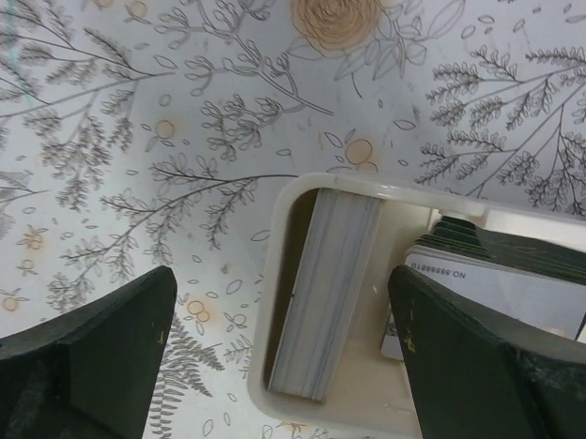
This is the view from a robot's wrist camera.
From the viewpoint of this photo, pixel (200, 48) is 0.187 m away.
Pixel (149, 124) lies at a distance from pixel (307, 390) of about 0.141 m.
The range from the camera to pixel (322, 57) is 0.185 m.
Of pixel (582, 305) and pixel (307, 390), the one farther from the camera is pixel (582, 305).
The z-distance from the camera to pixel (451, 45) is 0.182 m.
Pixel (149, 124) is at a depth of 0.195 m.
